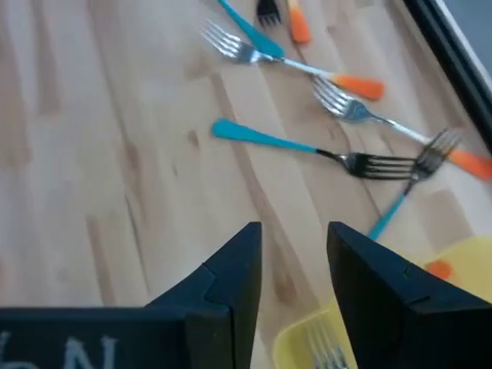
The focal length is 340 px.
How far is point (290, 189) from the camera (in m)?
0.33
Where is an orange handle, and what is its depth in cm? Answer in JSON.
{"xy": [479, 165], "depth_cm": 32.5}
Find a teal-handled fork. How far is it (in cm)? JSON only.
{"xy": [371, 167], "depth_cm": 33.1}
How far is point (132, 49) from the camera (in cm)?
38.4
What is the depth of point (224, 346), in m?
0.05
